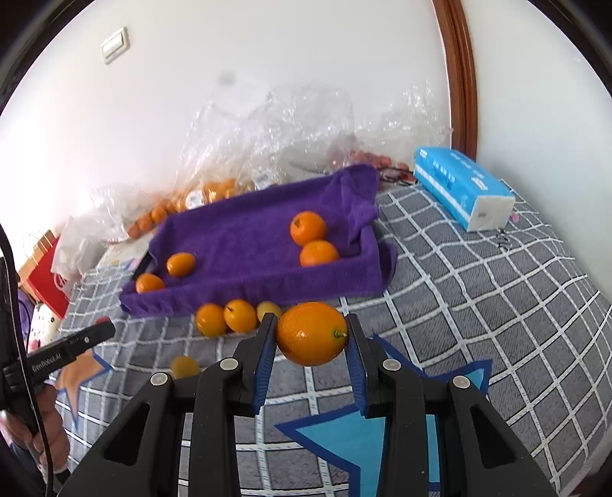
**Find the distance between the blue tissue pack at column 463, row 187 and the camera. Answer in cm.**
Somewhere near 23.1 centimetres.

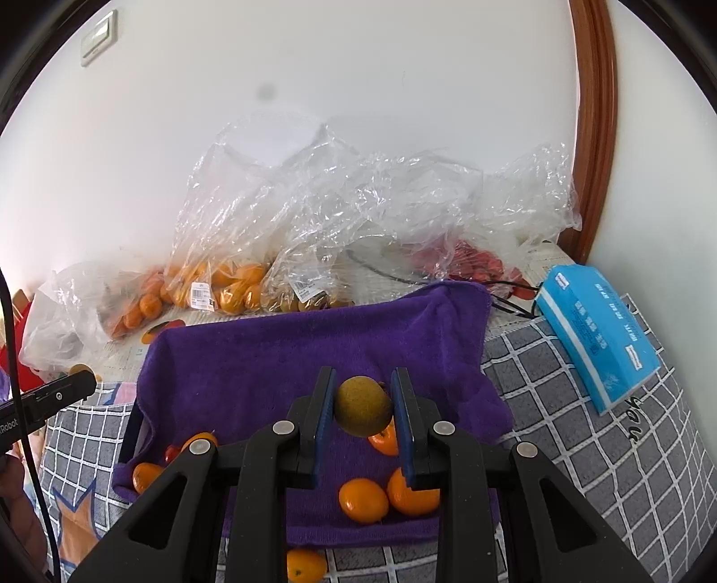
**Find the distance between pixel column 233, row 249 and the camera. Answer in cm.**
Somewhere near 32.0 centimetres.

